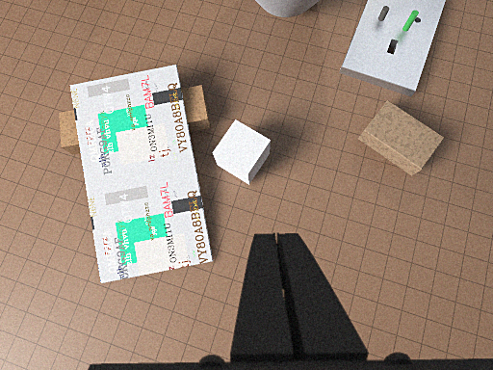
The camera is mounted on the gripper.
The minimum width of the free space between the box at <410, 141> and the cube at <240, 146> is 9 cm.
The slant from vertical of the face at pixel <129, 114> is 81°.
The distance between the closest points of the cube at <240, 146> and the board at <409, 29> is 11 cm.
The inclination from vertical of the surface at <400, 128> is 90°.
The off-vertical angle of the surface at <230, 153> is 90°.
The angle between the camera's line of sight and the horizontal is 76°.
